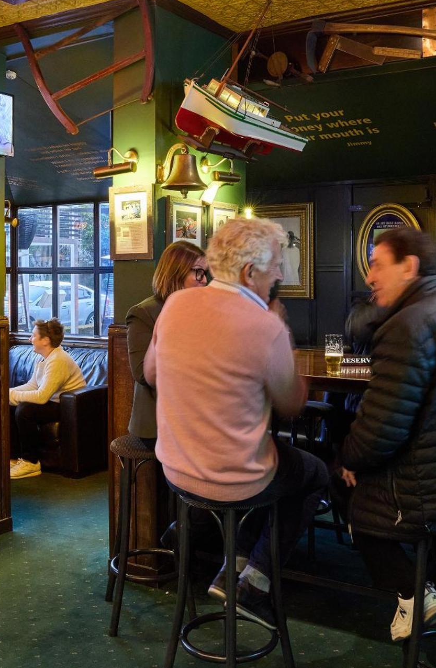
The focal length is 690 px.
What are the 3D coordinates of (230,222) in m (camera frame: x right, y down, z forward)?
(0.04, -0.39, 2.37)

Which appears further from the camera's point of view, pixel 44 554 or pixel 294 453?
pixel 44 554

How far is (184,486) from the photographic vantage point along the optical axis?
7.70 ft

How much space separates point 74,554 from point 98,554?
0.13m

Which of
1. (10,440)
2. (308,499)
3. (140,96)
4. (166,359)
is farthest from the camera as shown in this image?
(10,440)

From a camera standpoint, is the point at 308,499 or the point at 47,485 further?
the point at 47,485

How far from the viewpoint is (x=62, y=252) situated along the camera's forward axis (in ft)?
25.7

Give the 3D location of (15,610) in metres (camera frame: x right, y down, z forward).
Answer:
(-0.92, 1.25, 3.33)

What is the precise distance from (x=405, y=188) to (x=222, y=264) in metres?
4.43

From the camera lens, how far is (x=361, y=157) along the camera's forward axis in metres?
6.18

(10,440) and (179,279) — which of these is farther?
(10,440)

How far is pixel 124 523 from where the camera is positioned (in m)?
3.11

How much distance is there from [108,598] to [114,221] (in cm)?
192

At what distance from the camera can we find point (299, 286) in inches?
270

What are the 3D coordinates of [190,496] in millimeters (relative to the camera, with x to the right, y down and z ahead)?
(-89, 540, 2386)

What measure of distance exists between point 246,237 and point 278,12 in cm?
246

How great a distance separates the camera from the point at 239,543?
2.98m

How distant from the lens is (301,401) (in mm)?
2305

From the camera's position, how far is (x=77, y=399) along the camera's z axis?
5477 mm

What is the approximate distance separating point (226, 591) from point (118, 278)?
197cm

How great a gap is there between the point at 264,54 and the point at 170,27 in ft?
2.78

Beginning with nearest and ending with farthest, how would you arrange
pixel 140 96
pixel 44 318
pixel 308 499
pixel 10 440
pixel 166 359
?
pixel 166 359 → pixel 308 499 → pixel 140 96 → pixel 10 440 → pixel 44 318

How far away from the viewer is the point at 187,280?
3012 millimetres
